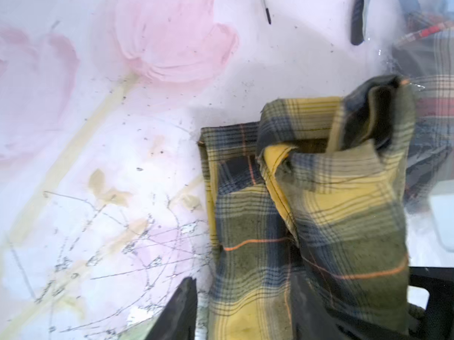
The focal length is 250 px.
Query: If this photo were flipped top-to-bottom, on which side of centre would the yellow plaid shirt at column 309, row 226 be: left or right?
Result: right
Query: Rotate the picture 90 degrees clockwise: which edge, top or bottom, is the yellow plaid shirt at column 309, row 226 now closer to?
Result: bottom
